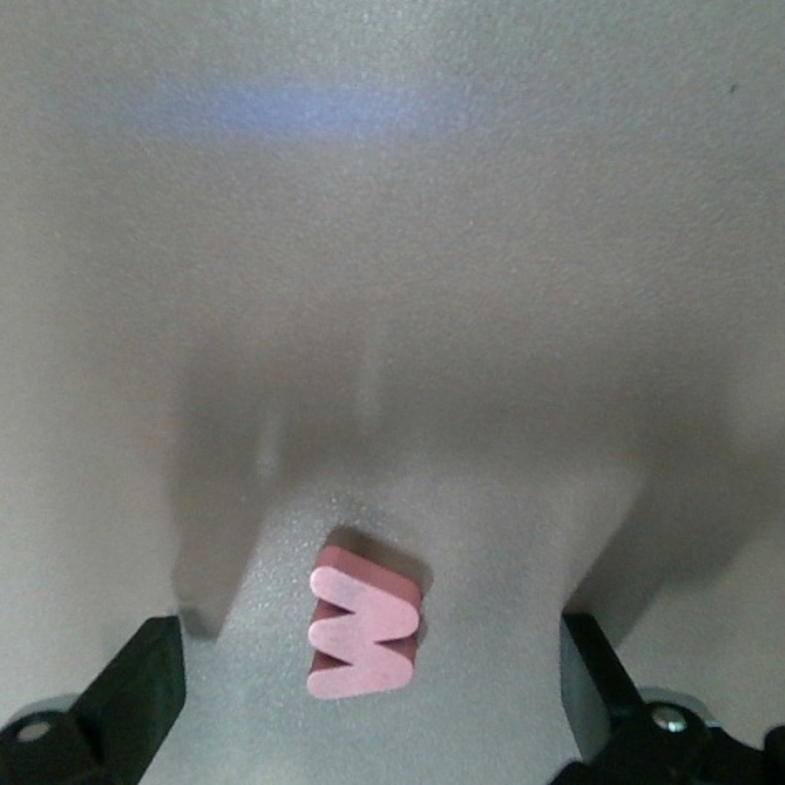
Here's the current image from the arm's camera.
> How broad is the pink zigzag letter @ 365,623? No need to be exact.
I'd say 0.02 m.
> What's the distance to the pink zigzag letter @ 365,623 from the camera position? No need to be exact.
0.14 m from the camera.
